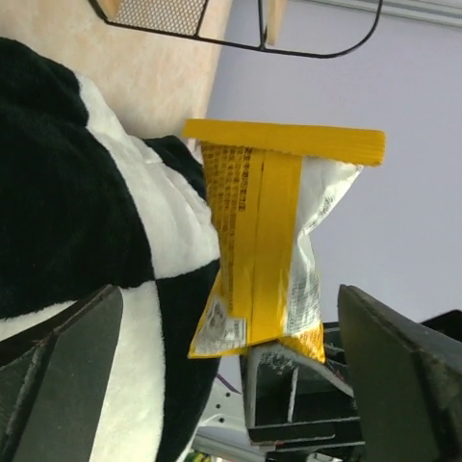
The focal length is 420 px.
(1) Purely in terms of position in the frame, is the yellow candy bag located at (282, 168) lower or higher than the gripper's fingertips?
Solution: higher
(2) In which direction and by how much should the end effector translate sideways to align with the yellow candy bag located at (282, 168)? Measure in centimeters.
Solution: 1.9 centimeters to the right
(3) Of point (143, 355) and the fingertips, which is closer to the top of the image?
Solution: the fingertips
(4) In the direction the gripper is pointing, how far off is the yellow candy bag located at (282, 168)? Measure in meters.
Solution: around 0.028 meters
